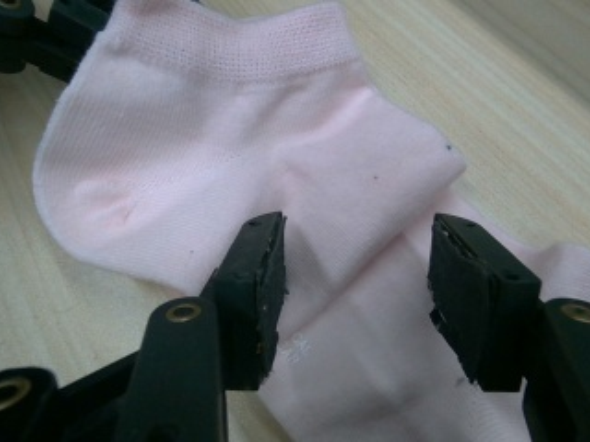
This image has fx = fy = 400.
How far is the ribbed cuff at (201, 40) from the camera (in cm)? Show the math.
Real span ≈ 5.7 cm
Opposite edges: (109, 39), (353, 42)
Span in the image = √((353 − 109)² + (42 − 39)²) = 244 px
Depth = focal length × real span / span in the image = 400 × 5.7 / 244 = 9.3 cm
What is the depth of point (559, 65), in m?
0.141
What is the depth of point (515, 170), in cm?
12.8
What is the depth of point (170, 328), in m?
0.061
